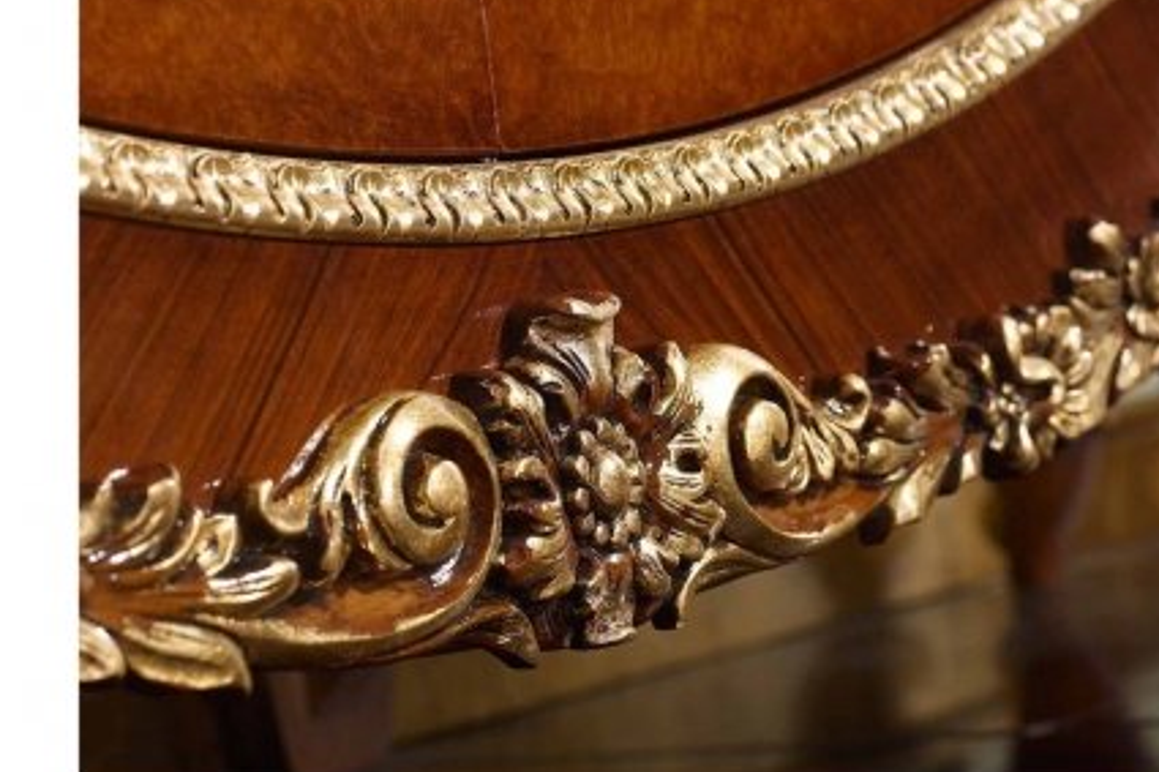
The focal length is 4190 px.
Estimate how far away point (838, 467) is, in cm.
172.5
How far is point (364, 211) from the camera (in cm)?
152.5
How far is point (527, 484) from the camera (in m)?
1.559
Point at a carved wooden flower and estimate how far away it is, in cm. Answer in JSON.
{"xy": [593, 467], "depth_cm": 158.1}
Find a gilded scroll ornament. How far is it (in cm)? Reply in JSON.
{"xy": [800, 467], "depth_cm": 168.6}
